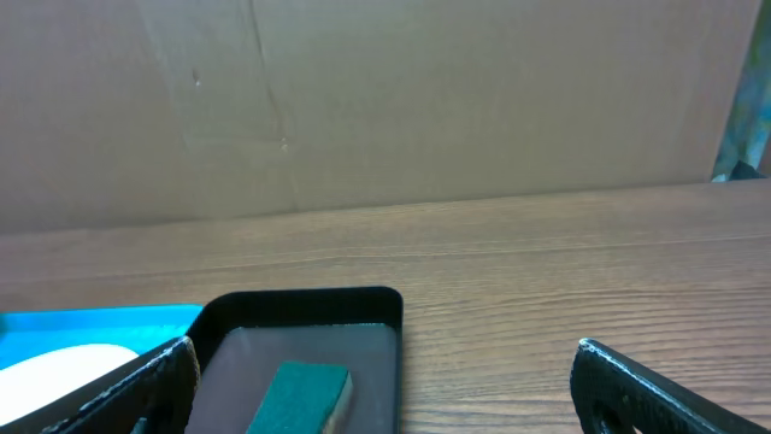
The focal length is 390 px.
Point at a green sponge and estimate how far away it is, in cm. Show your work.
Location: (304, 405)
Edges: (264, 397), (349, 397)
Size in the image = 349 - 264 = 85 px
Actual size ≈ 6.1 cm
Depth = focal length × actual size / size in the image = 390 × 6.1 / 85 = 28.0 cm
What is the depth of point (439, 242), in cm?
50.9
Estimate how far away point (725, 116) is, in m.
0.559
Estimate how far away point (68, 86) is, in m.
0.574
